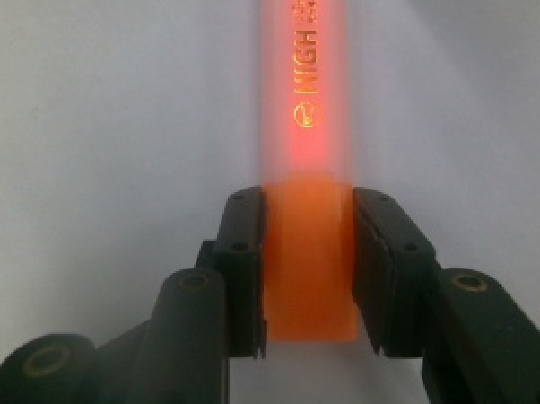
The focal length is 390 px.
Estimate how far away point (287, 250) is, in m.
0.082
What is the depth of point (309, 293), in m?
0.082
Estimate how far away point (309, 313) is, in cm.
8.2
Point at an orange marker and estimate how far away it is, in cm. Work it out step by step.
Position in the image: (305, 96)
Edges: (264, 161), (348, 160)
Size in the image = √((348 − 264)² + (161 − 160)²) = 84 px
Physical size ≈ 2.0 cm
Distance from the camera = focal length × physical size / size in the image = 390 × 2.0 / 84 = 9.3 cm
